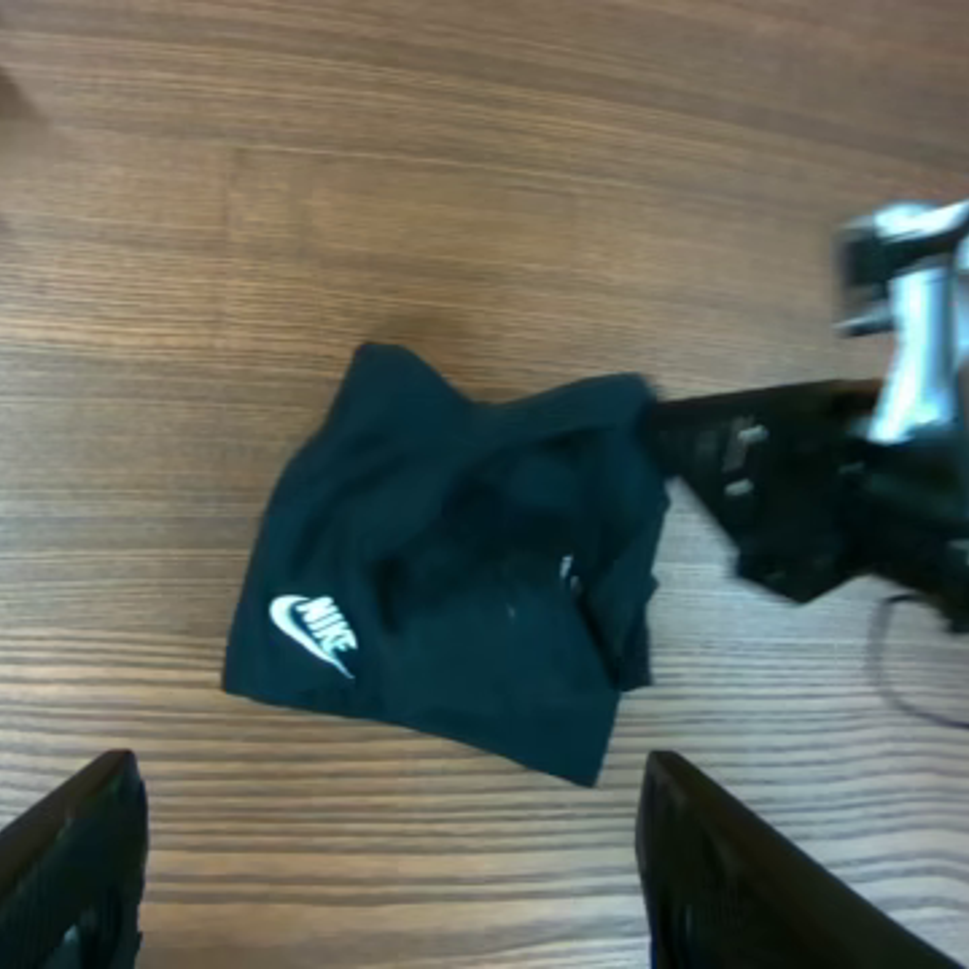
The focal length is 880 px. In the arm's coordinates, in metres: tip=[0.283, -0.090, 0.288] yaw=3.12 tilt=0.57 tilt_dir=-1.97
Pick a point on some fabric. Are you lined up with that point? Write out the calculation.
Fabric: at (448, 582)
Spot straight below the gripper: (240, 609)
Offset right in the picture: about 0.090 m
Offset up in the picture: about 0.013 m
Picture right, in the arm's axes = (cos(yaw), sin(yaw)) = (cos(3.12), sin(3.12)) = (-1.000, 0.022)
Picture up, in the arm's axes = (-sin(yaw), cos(yaw)) = (-0.022, -1.000)
Move = offset right * picture right + offset up * picture up = 0.090 * (-1.000, 0.022) + 0.013 * (-0.022, -1.000) = (-0.090, -0.011) m
Goal = tip + move = (0.283, -0.090) + (-0.090, -0.011) = (0.193, -0.101) m
Length of the move = sqrt((-0.090)^2 + (-0.011)^2) = 0.091 m
Lined up (within 0.02 m)? 0.091 >= 0.02, so no
